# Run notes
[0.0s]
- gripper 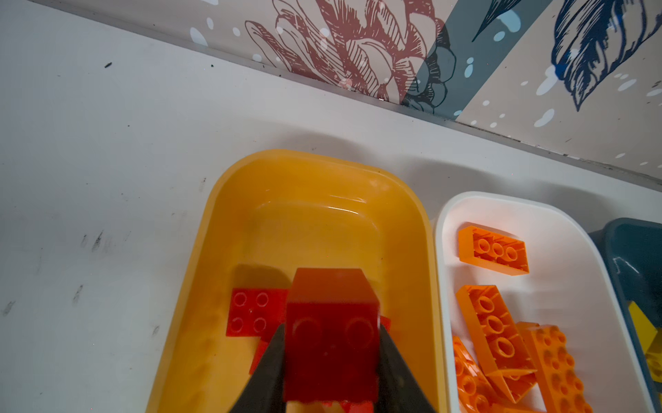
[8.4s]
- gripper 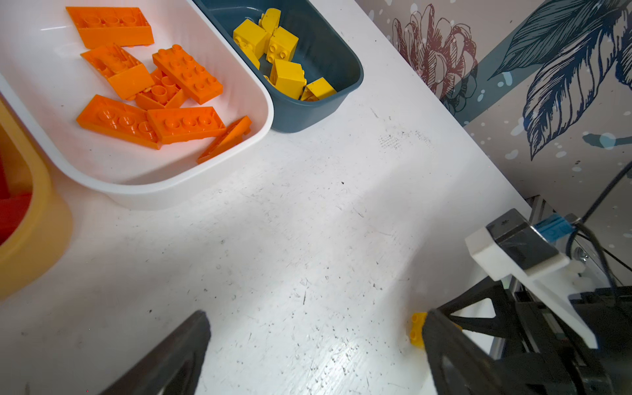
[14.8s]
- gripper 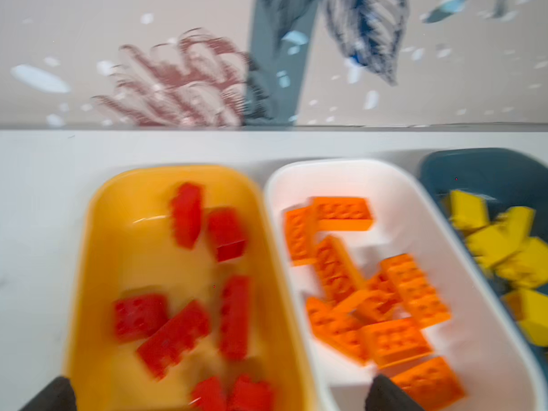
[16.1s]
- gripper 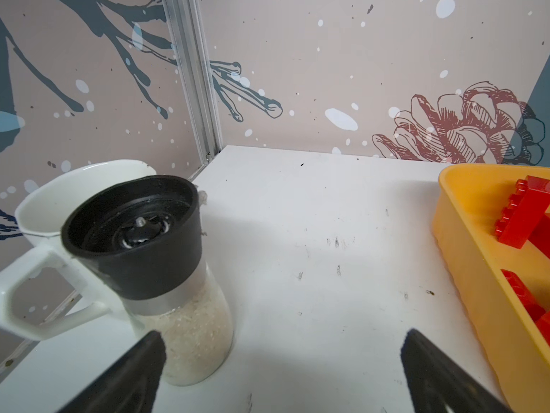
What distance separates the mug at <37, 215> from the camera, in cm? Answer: 16.7 cm.
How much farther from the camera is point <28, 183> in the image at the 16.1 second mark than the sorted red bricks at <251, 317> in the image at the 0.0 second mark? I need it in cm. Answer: 7.8 cm.
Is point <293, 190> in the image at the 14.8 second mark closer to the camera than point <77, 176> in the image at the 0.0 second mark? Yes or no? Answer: No.
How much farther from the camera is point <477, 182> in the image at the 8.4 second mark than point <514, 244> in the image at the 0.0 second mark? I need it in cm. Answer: 18.5 cm.
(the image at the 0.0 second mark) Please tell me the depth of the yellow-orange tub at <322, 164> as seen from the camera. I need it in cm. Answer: 18.4 cm.
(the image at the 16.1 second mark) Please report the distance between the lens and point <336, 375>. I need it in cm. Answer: 17.5 cm.
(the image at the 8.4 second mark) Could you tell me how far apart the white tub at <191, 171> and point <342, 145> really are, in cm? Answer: 21.8 cm.
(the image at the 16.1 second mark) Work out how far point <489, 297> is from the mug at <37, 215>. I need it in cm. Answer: 31.6 cm.
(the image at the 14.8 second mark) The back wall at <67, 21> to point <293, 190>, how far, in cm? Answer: 32.9 cm.
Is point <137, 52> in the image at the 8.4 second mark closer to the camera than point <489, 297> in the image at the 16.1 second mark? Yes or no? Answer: No.
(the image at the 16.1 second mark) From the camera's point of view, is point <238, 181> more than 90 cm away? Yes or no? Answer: No.
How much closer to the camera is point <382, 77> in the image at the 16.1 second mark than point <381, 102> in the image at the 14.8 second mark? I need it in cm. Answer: 12.5 cm.
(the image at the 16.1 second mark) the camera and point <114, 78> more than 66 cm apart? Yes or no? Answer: No.
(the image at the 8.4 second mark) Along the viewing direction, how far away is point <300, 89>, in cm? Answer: 30.8 cm.
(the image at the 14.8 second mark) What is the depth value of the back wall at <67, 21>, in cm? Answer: 33.0 cm.
